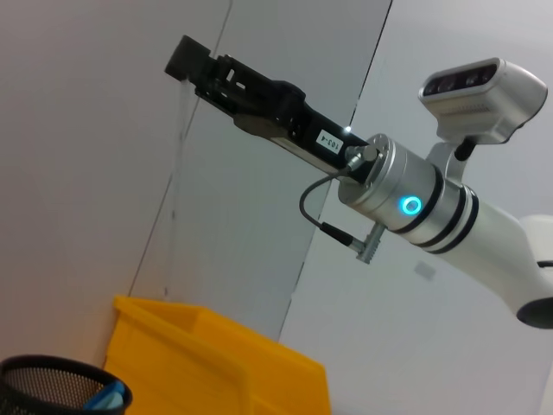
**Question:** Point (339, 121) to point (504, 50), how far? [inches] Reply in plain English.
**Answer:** I'd say 10.9 inches.

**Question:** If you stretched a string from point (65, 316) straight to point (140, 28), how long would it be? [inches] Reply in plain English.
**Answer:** Close to 10.8 inches.

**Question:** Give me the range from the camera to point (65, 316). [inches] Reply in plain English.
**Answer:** About 19.3 inches from the camera.

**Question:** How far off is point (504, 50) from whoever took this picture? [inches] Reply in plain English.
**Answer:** Close to 32.8 inches.

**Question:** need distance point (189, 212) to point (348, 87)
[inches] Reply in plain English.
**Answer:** I'd say 15.8 inches.

